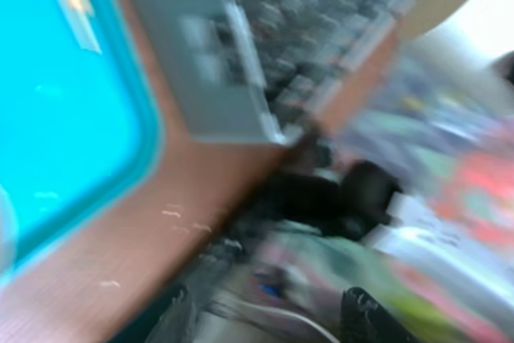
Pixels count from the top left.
Input: I need the distance between the fingertips and the teal plastic tray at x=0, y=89. Give it in centimeters. Reply in plain English.
Output: The straight-line distance between the gripper tips and the teal plastic tray is 25.6 cm.
